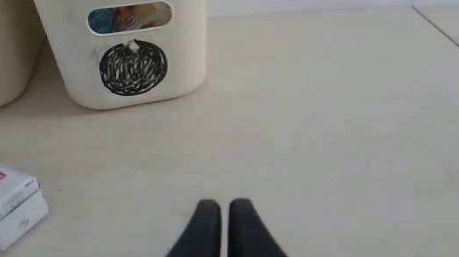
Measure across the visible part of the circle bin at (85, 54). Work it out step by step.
True span ≈ 15.7 cm
Edges: (40, 16), (206, 16)
Apparent span = 206 - 40 = 166 px
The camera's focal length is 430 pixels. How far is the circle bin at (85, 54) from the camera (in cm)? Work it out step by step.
Distance from the camera = focal length · true span / apparent span = 430 · 15.7 / 166 = 40.7 cm
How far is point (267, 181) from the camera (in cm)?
37.8
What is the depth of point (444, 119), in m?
0.44
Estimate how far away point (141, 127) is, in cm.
44.4
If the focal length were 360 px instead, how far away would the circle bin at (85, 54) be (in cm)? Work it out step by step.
Distance from the camera = focal length · true span / apparent span = 360 · 15.7 / 166 = 34.0 cm
